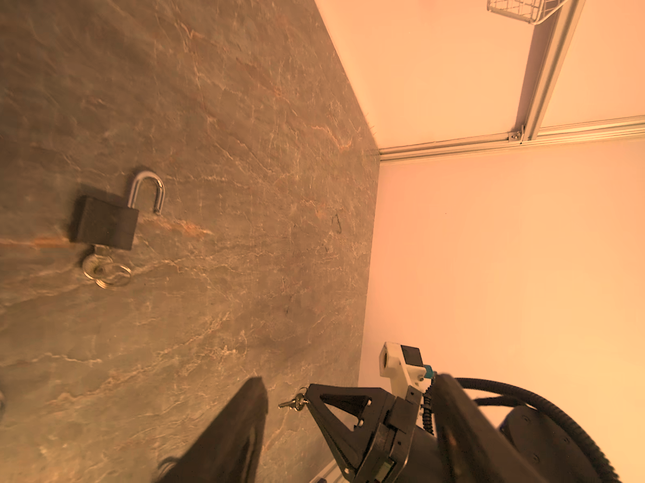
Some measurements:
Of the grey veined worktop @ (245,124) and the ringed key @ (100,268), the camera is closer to the ringed key.
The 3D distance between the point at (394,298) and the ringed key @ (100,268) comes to 64.5 cm.
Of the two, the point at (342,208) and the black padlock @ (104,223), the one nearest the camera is the black padlock @ (104,223).
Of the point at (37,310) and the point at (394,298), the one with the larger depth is the point at (394,298).
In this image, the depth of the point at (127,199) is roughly 21.1 cm.
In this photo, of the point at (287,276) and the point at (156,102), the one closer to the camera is the point at (156,102).
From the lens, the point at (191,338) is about 25.9 cm away.
